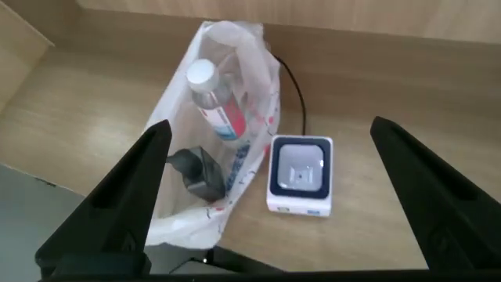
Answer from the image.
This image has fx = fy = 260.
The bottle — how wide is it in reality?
51mm
